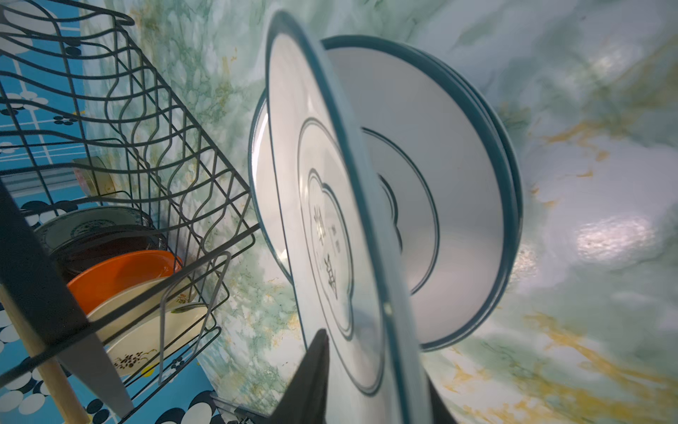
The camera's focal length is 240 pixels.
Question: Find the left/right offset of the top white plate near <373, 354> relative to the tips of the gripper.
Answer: 0.6 centimetres to the right.

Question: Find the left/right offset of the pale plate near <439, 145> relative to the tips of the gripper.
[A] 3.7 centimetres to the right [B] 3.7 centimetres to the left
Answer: [A]

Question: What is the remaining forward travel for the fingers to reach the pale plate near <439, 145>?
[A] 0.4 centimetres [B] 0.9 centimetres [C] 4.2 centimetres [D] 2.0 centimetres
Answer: [C]

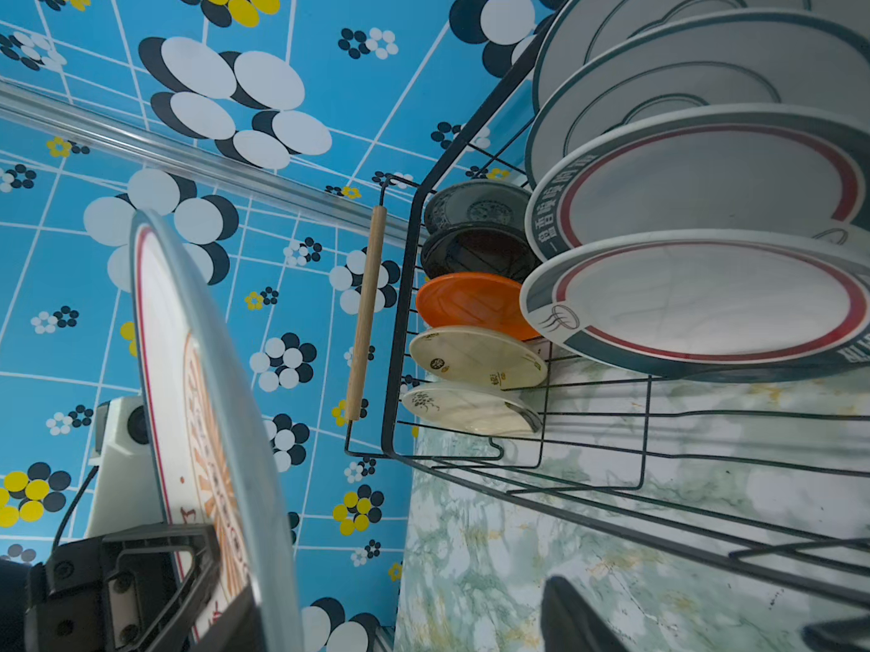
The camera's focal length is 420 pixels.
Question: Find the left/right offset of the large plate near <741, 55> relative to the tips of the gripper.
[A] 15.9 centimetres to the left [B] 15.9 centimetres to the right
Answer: [B]

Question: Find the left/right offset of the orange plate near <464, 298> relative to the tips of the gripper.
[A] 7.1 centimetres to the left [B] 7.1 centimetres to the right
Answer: [B]

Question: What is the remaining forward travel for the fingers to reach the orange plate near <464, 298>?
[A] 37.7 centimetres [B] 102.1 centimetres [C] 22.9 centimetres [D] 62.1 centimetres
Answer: [A]

